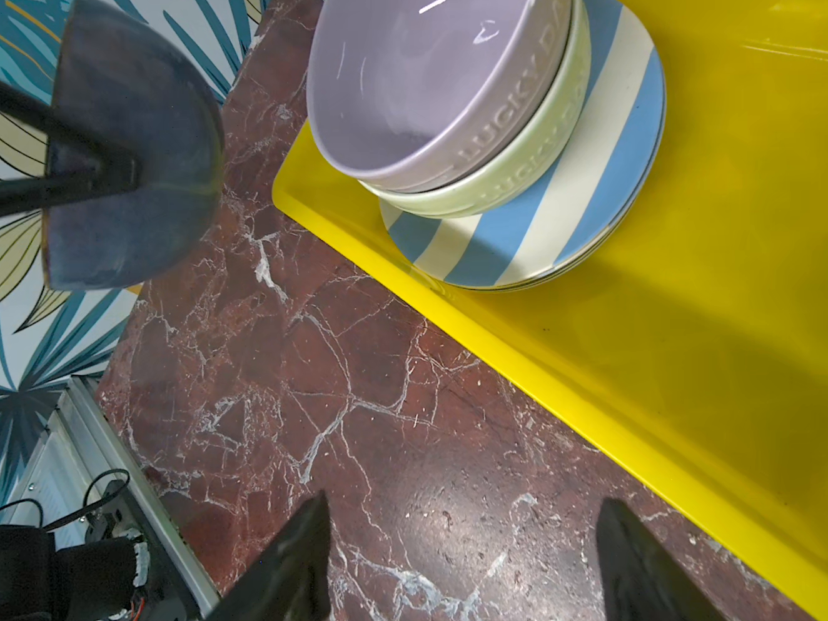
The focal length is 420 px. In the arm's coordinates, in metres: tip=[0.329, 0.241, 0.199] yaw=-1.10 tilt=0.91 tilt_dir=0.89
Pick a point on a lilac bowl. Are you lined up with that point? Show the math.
Lilac bowl: pixel (438, 46)
Spot straight below the gripper: (598, 464)
Offset right in the image ≈ -0.053 m
Offset up in the image ≈ 0.227 m
Image right, in the arm's axes = (cos(yaw), sin(yaw)) = (cos(-1.10), sin(-1.10)) = (0.454, -0.891)
Image up, in the arm's axes = (-sin(yaw), cos(yaw)) = (0.891, 0.454)
Move = offset right × image right + offset up × image up = -0.053 × (0.454, -0.891) + 0.227 × (0.891, 0.454) = (0.178, 0.150) m
Target = tip + move = (0.329, 0.241) + (0.178, 0.150) = (0.507, 0.391) m
Length of the move = √(0.178² + 0.150²) = 0.233 m
Lined up (within 0.02 m)? 0.233 ≥ 0.02, so no
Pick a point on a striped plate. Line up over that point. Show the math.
Striped plate: pixel (509, 247)
Spot straight below the gripper: (598, 464)
Offset right in the image ≈ -0.032 m
Offset up in the image ≈ 0.120 m
Image right, in the arm's axes = (cos(yaw), sin(yaw)) = (cos(-1.10), sin(-1.10)) = (0.454, -0.891)
Image up, in the arm's axes = (-sin(yaw), cos(yaw)) = (0.891, 0.454)
Move = offset right × image right + offset up × image up = -0.032 × (0.454, -0.891) + 0.120 × (0.891, 0.454) = (0.092, 0.083) m
Target = tip + move = (0.329, 0.241) + (0.092, 0.083) = (0.421, 0.324) m
Length of the move = √(0.092² + 0.083²) = 0.124 m
Lined up before the move (within 0.02 m)? 0.124 ≥ 0.02, so no
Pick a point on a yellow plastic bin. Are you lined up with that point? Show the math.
Yellow plastic bin: pixel (805, 343)
Spot straight below the gripper: (598, 464)
Offset right in the image ≈ 0.110 m
Offset up in the image ≈ 0.056 m
Image right, in the arm's axes = (cos(yaw), sin(yaw)) = (cos(-1.10), sin(-1.10)) = (0.454, -0.891)
Image up, in the arm's axes = (-sin(yaw), cos(yaw)) = (0.891, 0.454)
Move = offset right × image right + offset up × image up = 0.110 × (0.454, -0.891) + 0.056 × (0.891, 0.454) = (0.100, -0.073) m
Target = tip + move = (0.329, 0.241) + (0.100, -0.073) = (0.429, 0.168) m
Length of the move = √(0.100² + (-0.073)²) = 0.124 m
Lined up (within 0.02 m)? 0.124 ≥ 0.02, so no
